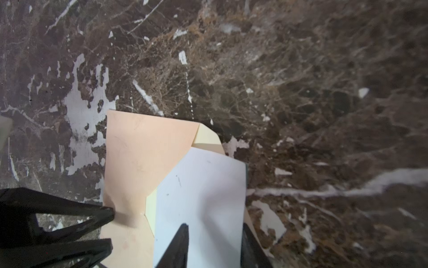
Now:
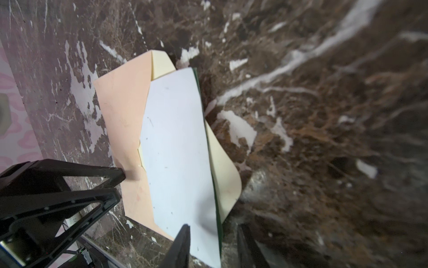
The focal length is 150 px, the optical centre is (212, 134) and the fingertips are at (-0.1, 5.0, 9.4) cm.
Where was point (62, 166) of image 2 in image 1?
[43, 202]
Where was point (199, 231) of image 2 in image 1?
out of view
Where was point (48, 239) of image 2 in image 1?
out of view
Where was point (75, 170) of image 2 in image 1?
[58, 208]
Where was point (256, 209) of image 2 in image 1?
out of view
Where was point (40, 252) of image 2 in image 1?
out of view
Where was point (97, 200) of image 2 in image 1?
[87, 254]
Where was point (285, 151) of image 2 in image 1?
[308, 252]
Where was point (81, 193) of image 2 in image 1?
[70, 247]
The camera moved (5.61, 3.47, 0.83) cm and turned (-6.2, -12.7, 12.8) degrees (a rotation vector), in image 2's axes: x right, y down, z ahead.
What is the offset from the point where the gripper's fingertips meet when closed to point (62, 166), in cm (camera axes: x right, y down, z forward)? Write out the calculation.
Match in image 1: (43, 202)
Lens distortion: small
Without the rotation = (43, 202) rotated by (6.2, 12.7, -12.8) degrees = (122, 198)
Parallax in x = 122 - 62 = 60 px
Pixels from centre = 122 - 212 = -90 px
Depth = (focal length × move right - pixels from centre × move ahead) / parallax = (150 × 5.61 - (-90) × 0.83) / 60 = (841.5 - (-74.7)) / 60 = 916.2 / 60 = 15.3 cm
Right of the camera ≈ -15.4 cm
Down from the camera ≈ 3.1 cm
Offset = (right, down, depth) - fingertips = (-15.4, 3.1, 15.3) - (-0.1, 5.0, 9.4) = (-15.3, -1.9, 5.9) cm
Would the fingertips close on that exact spot? no
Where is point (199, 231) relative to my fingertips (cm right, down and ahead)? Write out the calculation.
Match in image 1: out of view, so can't triangulate
Depth by eye ≈ 11.6 cm
Right of the camera ≈ -1.0 cm
Down from the camera ≈ 7.0 cm
Offset = (right, down, depth) - fingertips = (-1.0, 7.0, 11.6) - (-0.1, 5.0, 9.4) = (-0.9, 2.0, 2.2) cm
Would the fingertips close on that exact spot? no
